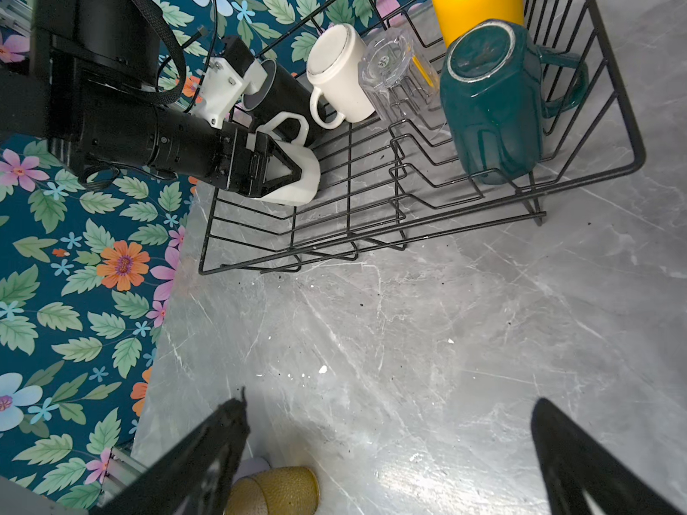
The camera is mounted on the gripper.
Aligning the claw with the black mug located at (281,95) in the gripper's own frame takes 13.9 cm to the left and 8.6 cm up.
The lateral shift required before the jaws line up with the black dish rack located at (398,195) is 2.2 cm to the right.
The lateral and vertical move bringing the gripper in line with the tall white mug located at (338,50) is 5.2 cm to the left and 13.1 cm up.
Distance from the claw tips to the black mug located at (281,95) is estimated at 42.3 cm.
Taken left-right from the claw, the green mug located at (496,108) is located 8.3 cm to the right.
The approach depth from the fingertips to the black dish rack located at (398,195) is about 28.8 cm.
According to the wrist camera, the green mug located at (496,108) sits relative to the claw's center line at 7.8 cm up.
